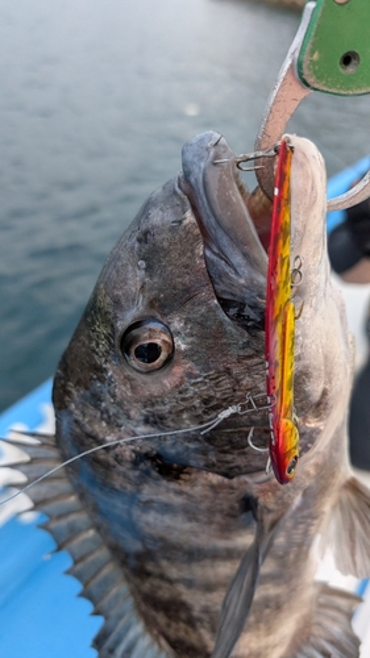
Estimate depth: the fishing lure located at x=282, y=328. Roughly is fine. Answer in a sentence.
It's roughly 23 centimeters from the lens.

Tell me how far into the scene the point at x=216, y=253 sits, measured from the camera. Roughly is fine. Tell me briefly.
27 centimeters or so.

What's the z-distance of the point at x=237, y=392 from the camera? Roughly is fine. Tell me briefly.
Depth: 30 centimeters.

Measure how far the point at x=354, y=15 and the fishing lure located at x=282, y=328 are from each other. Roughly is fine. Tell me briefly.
Roughly 11 centimeters in a straight line.

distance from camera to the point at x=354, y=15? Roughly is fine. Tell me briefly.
Estimated at 26 centimeters.

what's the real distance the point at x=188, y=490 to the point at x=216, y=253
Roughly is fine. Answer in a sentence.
I get 11 centimeters.

